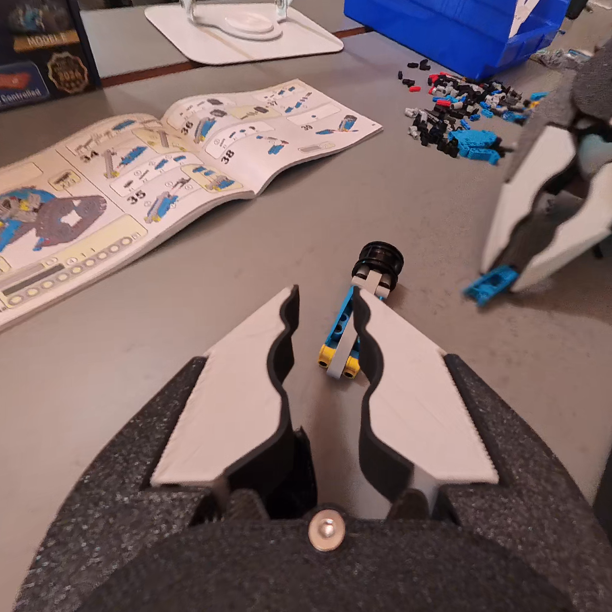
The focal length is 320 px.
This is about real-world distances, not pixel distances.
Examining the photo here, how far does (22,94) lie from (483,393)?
0.406 m

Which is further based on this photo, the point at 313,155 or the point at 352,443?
the point at 313,155

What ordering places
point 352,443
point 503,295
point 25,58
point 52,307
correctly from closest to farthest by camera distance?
point 352,443, point 52,307, point 503,295, point 25,58

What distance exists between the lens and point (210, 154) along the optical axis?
0.289 m

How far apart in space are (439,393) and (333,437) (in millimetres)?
102

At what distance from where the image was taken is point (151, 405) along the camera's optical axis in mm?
80

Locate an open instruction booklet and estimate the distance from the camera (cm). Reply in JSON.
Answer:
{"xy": [133, 180], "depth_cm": 24.8}

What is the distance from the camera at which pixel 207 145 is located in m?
0.291

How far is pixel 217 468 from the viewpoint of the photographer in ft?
0.212

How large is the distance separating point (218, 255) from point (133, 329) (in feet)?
0.237

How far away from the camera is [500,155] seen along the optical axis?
34.8 centimetres

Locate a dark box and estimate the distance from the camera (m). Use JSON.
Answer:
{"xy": [11, 21], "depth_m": 0.268}

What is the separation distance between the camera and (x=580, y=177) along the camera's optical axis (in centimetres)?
22.3

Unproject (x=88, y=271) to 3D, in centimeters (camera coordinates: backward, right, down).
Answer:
(-21.1, -13.0, -2.0)

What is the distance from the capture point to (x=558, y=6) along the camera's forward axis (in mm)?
490

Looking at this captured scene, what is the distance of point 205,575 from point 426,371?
65mm

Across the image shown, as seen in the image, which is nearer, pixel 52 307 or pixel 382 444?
pixel 382 444

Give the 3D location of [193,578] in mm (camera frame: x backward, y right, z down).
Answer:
(-46, -16, 39)

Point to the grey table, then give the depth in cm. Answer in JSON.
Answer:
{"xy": [154, 373], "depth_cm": 18.0}

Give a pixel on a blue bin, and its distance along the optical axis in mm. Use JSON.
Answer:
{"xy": [447, 5], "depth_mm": 437}

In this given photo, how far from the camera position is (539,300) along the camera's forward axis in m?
0.234
